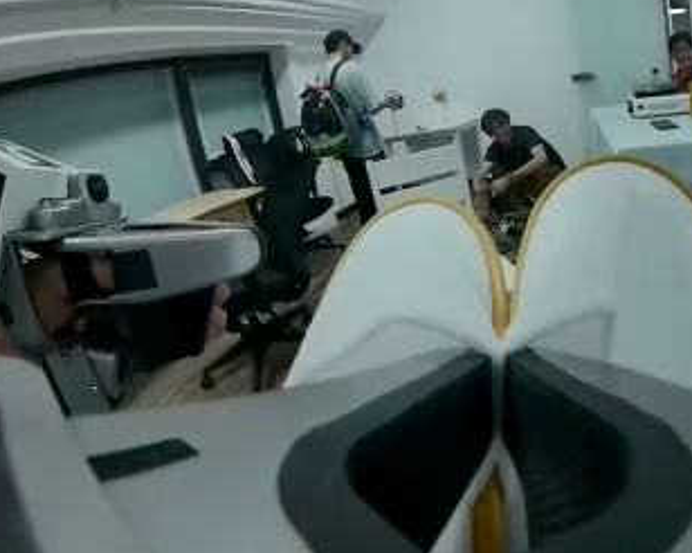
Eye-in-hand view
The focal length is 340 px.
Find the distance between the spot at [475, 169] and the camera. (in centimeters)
The depth is 285.5 centimeters.
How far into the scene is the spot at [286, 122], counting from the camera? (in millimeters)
Its depth is about 3082 millimeters.
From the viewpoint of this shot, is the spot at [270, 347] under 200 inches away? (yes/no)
Yes
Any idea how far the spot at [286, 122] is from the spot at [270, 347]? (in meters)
Straight line: 2.064 meters.
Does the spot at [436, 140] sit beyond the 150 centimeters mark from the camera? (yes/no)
Yes
